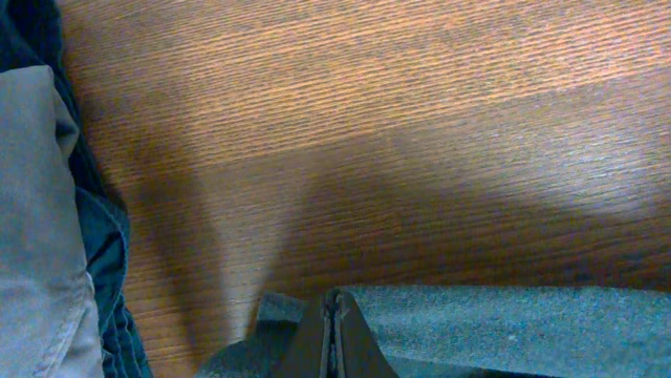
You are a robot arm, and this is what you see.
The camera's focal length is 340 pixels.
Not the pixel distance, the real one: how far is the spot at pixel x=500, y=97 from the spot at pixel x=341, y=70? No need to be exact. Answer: 8 centimeters
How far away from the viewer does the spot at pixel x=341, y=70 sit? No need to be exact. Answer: 18 centimeters
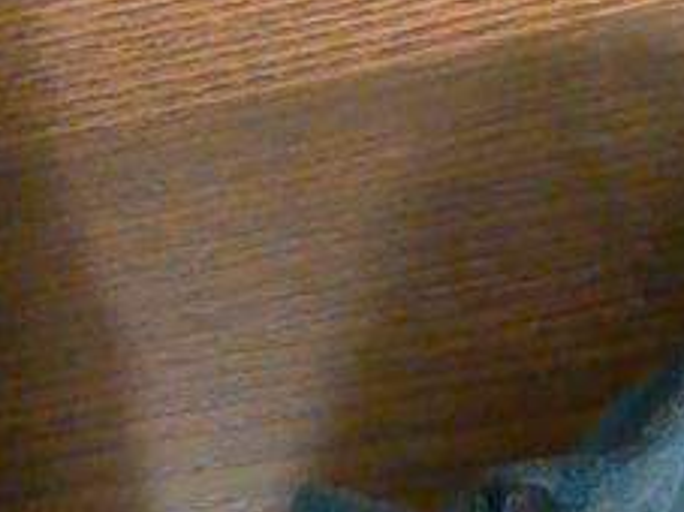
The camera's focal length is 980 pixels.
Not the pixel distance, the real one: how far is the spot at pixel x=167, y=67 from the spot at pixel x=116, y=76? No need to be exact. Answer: 1 centimeter
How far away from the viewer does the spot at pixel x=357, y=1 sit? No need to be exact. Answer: 18 centimeters
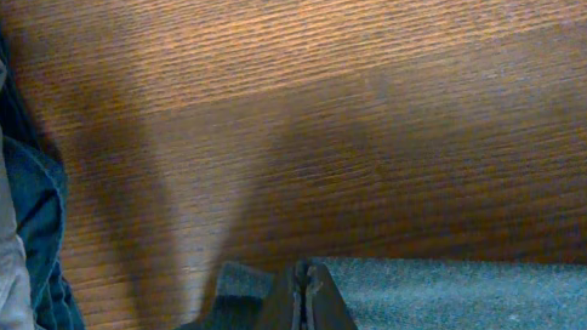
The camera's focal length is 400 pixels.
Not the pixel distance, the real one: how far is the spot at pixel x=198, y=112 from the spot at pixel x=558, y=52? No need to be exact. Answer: 16 centimeters
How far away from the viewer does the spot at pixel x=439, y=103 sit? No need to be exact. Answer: 17 centimeters
